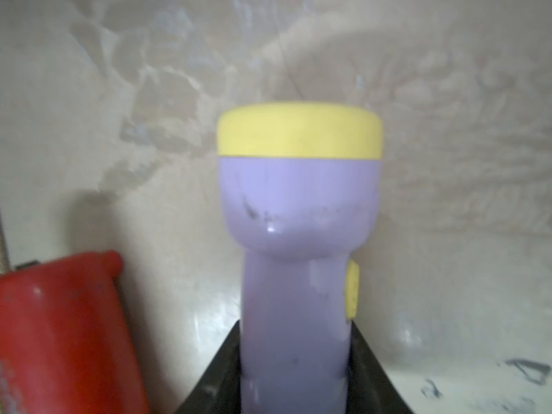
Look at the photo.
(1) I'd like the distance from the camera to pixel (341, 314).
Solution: 7.0 centimeters.
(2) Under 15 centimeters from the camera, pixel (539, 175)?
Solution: Yes.
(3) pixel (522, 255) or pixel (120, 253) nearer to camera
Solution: Pixel (522, 255).
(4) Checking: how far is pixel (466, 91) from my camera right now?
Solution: 7.7 centimeters.
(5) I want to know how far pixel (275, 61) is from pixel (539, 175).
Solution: 10.4 centimeters.
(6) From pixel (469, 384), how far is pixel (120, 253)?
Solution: 16.0 centimeters.
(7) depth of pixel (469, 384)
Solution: 8.9 centimeters.
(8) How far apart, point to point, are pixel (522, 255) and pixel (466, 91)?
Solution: 6.0 centimeters.
